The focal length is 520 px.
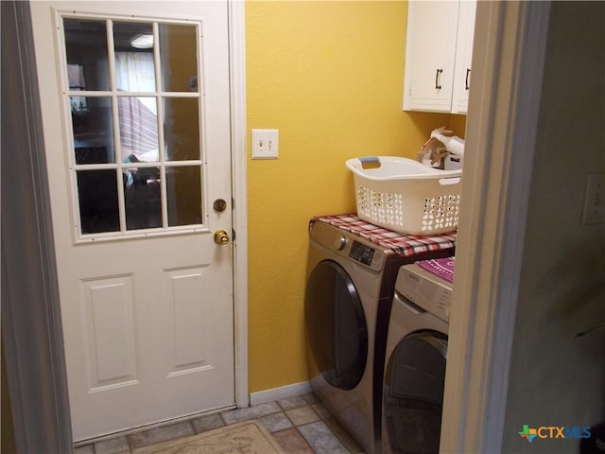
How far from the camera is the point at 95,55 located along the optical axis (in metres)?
1.94

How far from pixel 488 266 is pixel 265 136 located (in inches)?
55.6

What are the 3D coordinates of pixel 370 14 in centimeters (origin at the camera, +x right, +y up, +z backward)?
(31, 97, -235)

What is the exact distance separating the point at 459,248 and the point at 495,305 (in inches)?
5.6

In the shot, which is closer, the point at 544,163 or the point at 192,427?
the point at 544,163

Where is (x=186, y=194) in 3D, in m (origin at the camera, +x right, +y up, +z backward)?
(-0.50, 0.14, -2.21)

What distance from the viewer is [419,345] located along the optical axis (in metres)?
1.63

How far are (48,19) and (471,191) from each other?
1635mm

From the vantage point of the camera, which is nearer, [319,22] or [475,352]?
[475,352]

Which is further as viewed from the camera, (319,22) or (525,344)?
(319,22)

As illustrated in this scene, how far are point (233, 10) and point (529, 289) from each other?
1610 mm

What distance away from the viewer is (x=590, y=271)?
44.6 inches

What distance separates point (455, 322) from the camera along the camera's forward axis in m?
1.14

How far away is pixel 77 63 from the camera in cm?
193

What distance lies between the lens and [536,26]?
3.06 ft

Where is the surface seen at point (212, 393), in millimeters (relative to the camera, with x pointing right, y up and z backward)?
(-430, -795, -2459)

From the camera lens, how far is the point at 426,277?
1652 millimetres

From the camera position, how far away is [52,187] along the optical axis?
6.49 ft

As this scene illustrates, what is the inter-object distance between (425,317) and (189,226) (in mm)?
1107

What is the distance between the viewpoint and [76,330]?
213cm

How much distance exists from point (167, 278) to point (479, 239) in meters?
1.54
